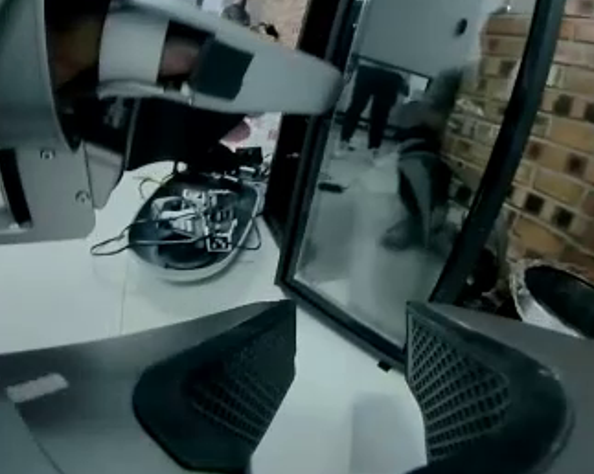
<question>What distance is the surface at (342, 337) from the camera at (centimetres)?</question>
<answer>63.4 centimetres</answer>
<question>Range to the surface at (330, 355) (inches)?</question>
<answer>23.2 inches</answer>
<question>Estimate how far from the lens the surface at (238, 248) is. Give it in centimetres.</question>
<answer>76.8 centimetres</answer>
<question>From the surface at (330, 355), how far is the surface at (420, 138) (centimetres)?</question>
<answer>47.2 centimetres</answer>
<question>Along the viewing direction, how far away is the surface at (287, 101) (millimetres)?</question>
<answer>108 millimetres</answer>
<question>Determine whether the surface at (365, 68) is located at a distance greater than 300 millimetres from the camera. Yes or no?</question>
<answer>yes</answer>
